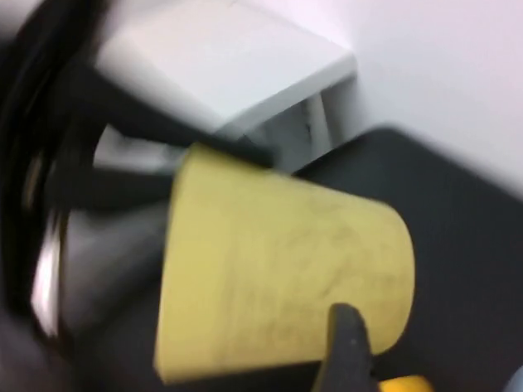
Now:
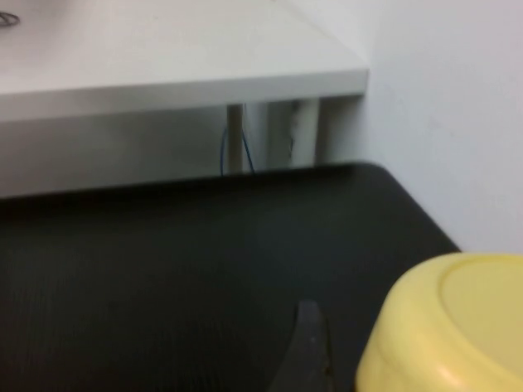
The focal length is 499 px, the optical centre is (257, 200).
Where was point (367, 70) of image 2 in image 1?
[352, 54]
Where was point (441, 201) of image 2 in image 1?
[449, 138]
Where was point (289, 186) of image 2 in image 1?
[334, 169]
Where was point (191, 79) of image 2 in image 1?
[230, 122]
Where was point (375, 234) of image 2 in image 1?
[414, 180]
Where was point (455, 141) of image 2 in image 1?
[446, 96]
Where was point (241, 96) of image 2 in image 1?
[268, 117]
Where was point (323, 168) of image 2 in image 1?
[350, 144]
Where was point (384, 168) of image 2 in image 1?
[393, 126]
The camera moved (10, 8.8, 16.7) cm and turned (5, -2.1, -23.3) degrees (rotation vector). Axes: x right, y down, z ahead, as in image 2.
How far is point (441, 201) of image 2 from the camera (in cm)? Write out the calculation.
Match in image 1: (449, 138)
Lens distortion: small
With the camera's turn undone = (449, 138) rotated by (-5, 2.1, 23.3) degrees = (470, 266)
Parallax in y = 266 - 201 = 65 px
Pixels from centre = 266 - 200 = 66 px
Depth = (focal length * move down - pixels from centre * move ahead) / parallax = (499 * 8.8 - 66 * 16.7) / 65 = (4391.2 - 1102.2) / 65 = 3289 / 65 = 50.6 cm
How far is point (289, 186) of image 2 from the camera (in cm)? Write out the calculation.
Match in image 1: (334, 169)
Lens distortion: small
With the camera's turn undone = (334, 169) rotated by (-5, 2.1, 23.3) degrees = (350, 248)
Parallax in y = 248 - 186 = 62 px
Pixels from centre = 248 - 200 = 48 px
Depth = (focal length * move down - pixels from centre * move ahead) / parallax = (499 * 8.8 - 48 * 16.7) / 62 = (4391.2 - 801.6) / 62 = 3589.6 / 62 = 57.9 cm
